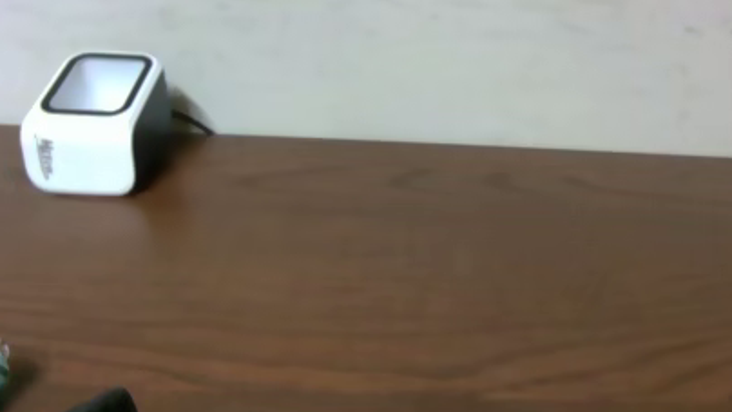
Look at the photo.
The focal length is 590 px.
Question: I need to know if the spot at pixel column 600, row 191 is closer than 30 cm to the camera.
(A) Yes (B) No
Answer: B

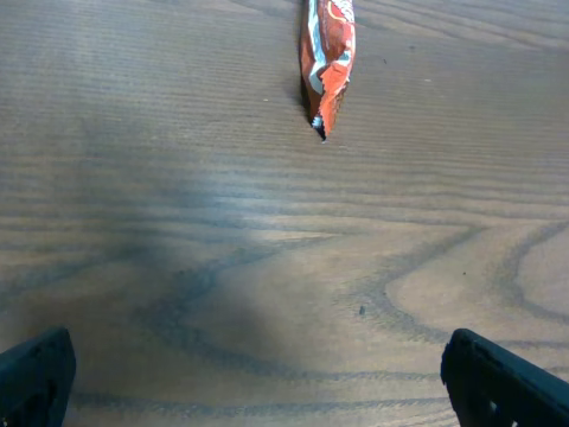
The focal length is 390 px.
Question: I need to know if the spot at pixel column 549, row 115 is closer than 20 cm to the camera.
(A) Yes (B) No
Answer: B

